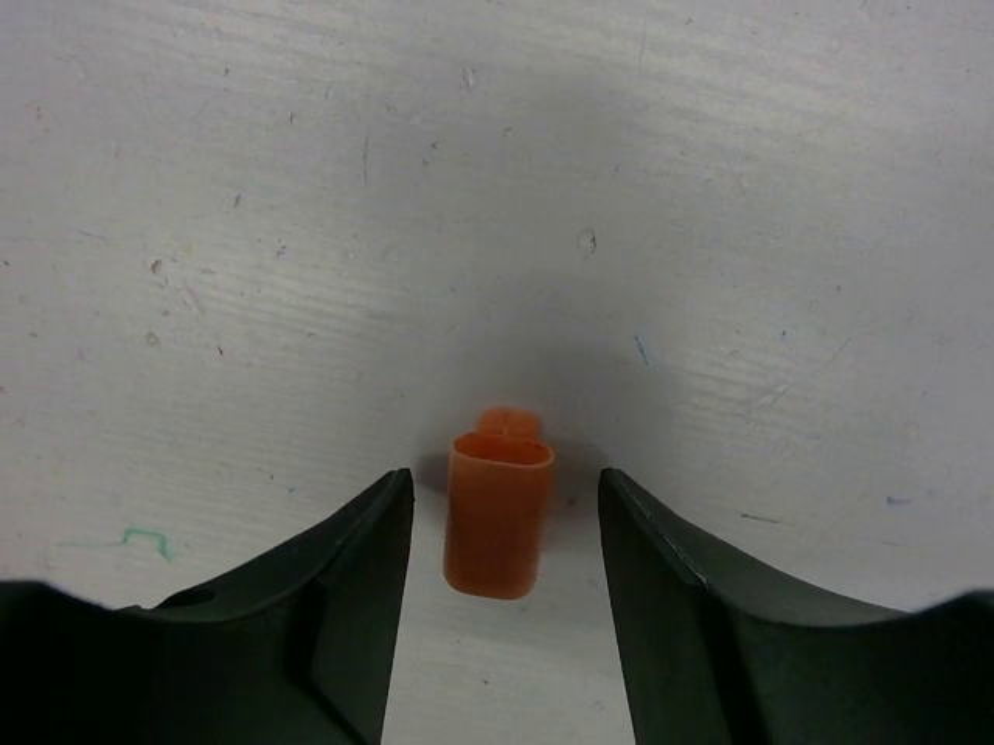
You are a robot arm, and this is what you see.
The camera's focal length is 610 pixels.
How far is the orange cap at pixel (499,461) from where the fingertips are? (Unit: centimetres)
1.3
